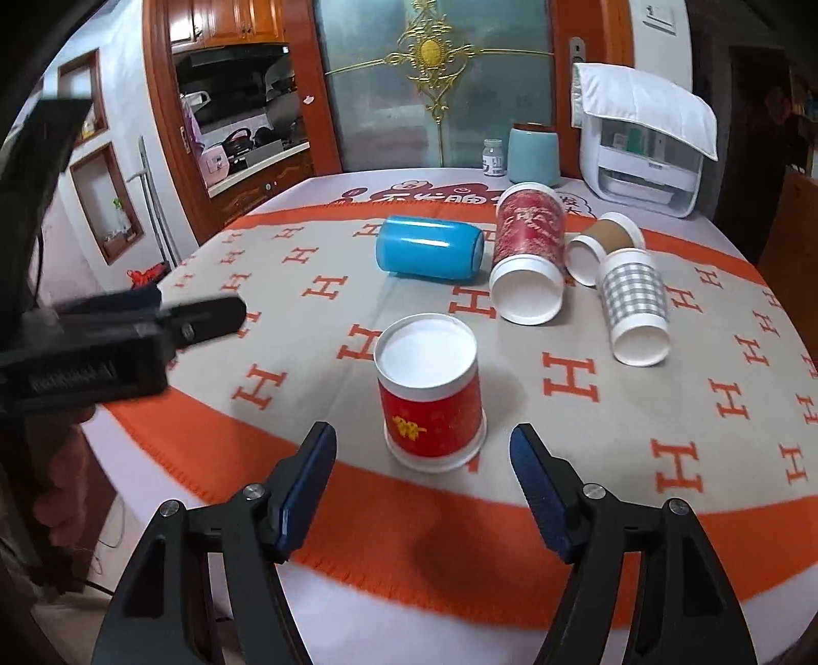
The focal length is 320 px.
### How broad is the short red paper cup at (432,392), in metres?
Approx. 0.053 metres.

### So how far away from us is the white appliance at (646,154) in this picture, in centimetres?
Approx. 40.7 centimetres.

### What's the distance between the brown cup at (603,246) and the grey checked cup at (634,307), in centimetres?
Approx. 10.5 centimetres.

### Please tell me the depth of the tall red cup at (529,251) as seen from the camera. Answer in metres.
Approx. 0.242 metres.

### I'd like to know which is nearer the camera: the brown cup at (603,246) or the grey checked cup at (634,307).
The grey checked cup.

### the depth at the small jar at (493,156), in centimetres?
Approx. 59.5 centimetres.

